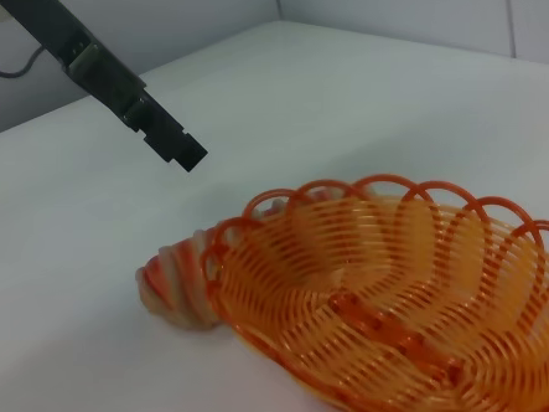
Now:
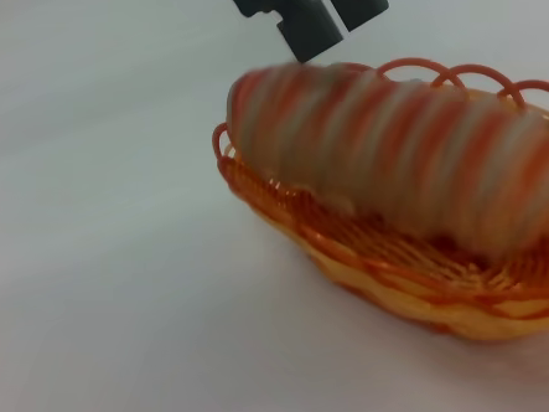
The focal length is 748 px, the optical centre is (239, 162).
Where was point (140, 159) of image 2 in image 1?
[129, 292]
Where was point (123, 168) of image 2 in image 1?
[112, 302]
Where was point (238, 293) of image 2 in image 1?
out of view
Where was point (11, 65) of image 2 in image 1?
[3, 206]
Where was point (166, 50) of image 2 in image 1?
[150, 178]
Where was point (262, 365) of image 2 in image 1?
out of view
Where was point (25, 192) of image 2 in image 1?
[18, 337]
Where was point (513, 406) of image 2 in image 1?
out of view
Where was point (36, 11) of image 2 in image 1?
[25, 150]
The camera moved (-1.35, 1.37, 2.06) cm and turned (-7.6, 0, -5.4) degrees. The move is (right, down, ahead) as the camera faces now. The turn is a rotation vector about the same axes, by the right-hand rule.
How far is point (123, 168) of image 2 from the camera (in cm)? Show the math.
Match in image 1: (112, 302)
Lens distortion: small
Without the rotation = (112, 302) rotated by (7.6, 0, 5.4) degrees = (106, 189)
Shift in y = 189 - 168 = 21 px
Pixels from centre = 189 - 162 = 27 px
Depth = (focal length × move down - pixels from centre × move ahead) / shift = (748 × 1.37 - 27 × 2.06) / 21 = (1024.76 - 55.62) / 21 = 969.14 / 21 = 46.1 cm
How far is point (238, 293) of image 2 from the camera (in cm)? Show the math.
Match in image 1: out of view, so can't triangulate
Estimated depth ≈ 33.9 cm
